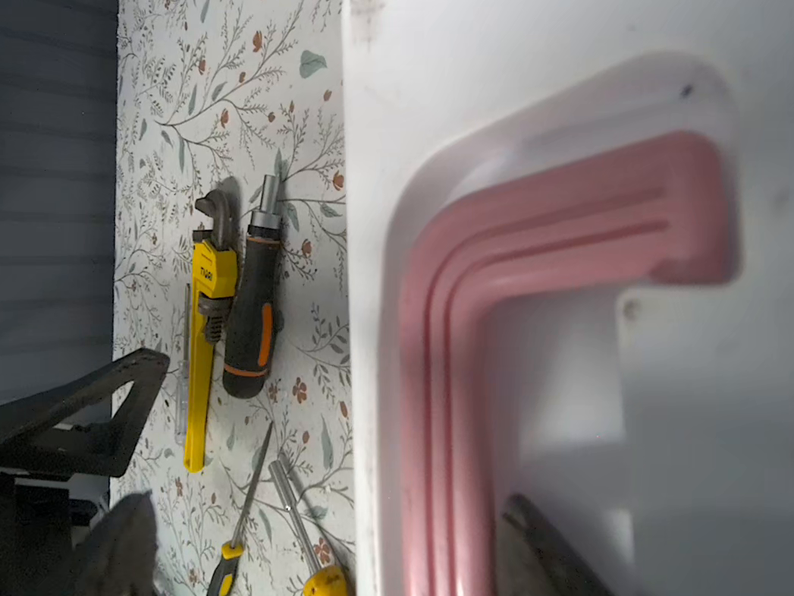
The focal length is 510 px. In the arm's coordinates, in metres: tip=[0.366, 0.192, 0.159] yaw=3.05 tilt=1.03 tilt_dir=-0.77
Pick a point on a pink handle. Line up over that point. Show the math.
Pink handle: pixel (622, 216)
Going straight down, the gripper lands at: (381, 502)
Gap right in the picture ≈ 0.047 m
Gap up in the picture ≈ 0.049 m
Picture right, in the arm's axes = (cos(yaw), sin(yaw)) = (cos(3.05), sin(3.05)) = (-0.996, 0.091)
Picture up, in the arm's axes = (-sin(yaw), cos(yaw)) = (-0.091, -0.996)
Move = gap right × picture right + gap up × picture up = 0.047 × (-0.996, 0.091) + 0.049 × (-0.091, -0.996) = (-0.051, -0.045) m
New position = tip + move = (0.366, 0.192) + (-0.051, -0.045) = (0.315, 0.147) m
Length of the move = √((-0.051)² + (-0.045)²) = 0.068 m
Lined up before the move (within 0.02 m)? 0.068 ≥ 0.02, so no
